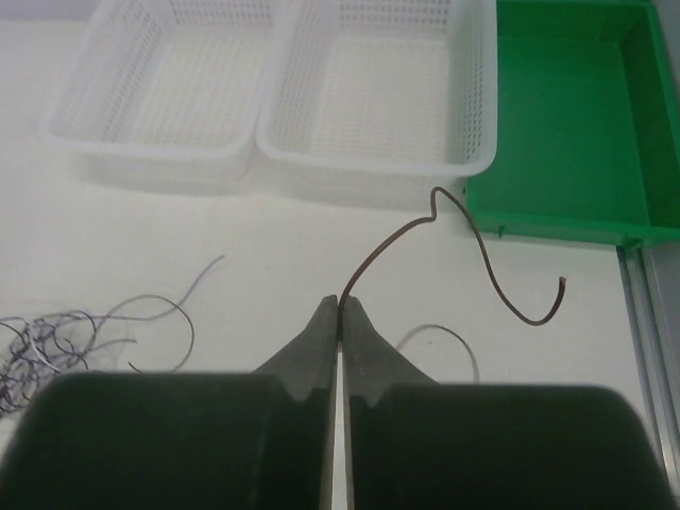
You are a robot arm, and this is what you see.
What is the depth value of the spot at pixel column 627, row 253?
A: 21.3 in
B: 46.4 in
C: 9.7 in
A
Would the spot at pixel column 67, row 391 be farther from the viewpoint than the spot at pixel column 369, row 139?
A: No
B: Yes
A
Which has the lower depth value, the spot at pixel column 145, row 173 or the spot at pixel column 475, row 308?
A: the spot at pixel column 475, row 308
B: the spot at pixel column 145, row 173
A
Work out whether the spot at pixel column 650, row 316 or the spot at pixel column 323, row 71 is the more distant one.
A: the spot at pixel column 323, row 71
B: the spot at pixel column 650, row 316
A
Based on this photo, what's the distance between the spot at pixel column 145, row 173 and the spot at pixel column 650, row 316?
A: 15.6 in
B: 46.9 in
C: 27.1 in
C
